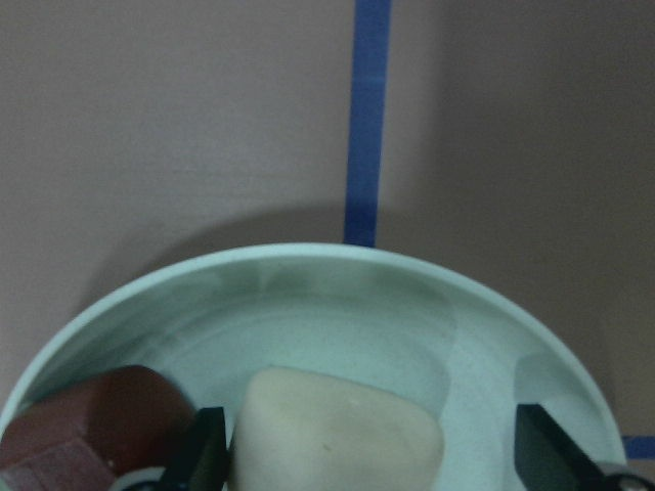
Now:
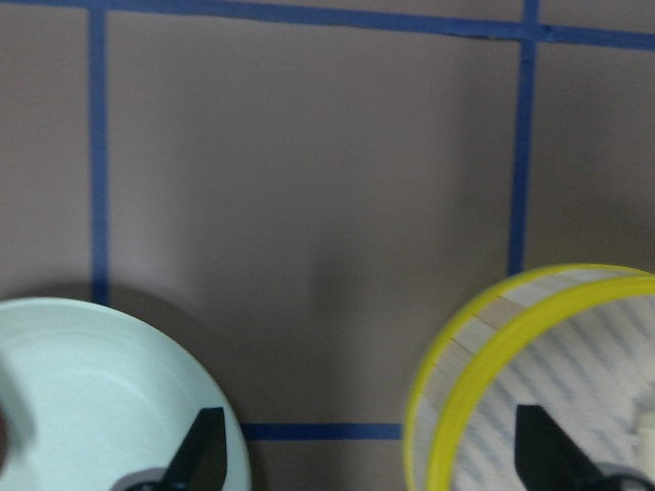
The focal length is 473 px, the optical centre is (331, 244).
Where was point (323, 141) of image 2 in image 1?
out of view
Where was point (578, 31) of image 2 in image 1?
out of view
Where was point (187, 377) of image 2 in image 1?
[448, 359]
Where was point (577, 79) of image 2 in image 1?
out of view
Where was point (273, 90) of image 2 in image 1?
out of view
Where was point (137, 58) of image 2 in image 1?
out of view
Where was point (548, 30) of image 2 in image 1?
out of view
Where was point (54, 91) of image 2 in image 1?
out of view
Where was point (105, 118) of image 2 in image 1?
out of view
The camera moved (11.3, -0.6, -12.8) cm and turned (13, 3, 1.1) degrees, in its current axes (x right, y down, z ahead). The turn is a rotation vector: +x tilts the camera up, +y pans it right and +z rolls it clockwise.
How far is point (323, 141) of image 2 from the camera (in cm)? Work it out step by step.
Match in image 1: out of view, so can't triangulate
Estimated depth ~ 27.4 cm
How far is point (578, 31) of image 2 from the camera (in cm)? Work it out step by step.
Match in image 1: out of view, so can't triangulate
Estimated depth ~ 27.9 cm
